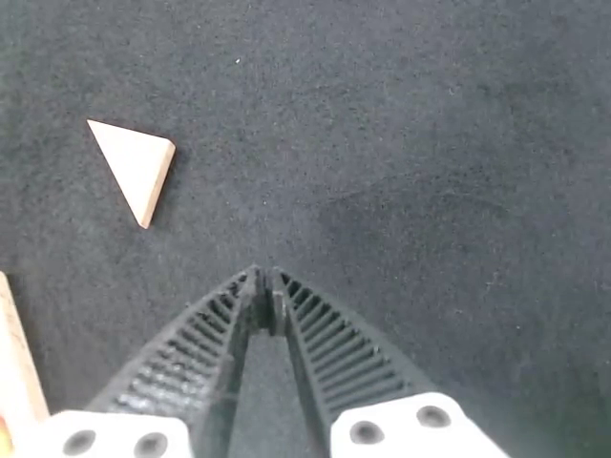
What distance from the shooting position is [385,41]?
0.574 ft

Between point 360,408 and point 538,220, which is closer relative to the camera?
point 360,408

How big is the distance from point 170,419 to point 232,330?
2.8 centimetres

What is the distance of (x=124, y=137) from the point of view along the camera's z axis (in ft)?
0.548

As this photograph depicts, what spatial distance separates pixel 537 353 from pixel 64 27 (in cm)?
23.2

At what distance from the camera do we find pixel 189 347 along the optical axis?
93 mm

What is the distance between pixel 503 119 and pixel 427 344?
0.091m

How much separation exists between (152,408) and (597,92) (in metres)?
0.185

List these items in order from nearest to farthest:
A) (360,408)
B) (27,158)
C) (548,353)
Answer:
(360,408) < (548,353) < (27,158)

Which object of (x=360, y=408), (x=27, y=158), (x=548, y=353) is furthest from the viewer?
(x=27, y=158)

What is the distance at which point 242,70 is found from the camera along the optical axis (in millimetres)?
178

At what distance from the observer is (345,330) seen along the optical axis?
100 mm

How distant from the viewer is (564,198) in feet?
0.529

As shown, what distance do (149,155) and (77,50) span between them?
2.53 inches

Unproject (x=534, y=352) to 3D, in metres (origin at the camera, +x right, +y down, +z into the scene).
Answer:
(0.078, 0.044, 0.154)

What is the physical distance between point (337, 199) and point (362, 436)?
10.3cm

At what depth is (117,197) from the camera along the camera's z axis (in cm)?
17.3

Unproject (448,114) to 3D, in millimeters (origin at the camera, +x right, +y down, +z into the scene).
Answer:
(52, -45, 169)

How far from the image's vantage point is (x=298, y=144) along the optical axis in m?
0.171

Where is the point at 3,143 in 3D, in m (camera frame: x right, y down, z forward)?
(-0.130, -0.036, 0.180)

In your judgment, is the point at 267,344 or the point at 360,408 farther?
the point at 267,344

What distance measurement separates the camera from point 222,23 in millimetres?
182

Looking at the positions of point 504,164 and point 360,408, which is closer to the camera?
point 360,408
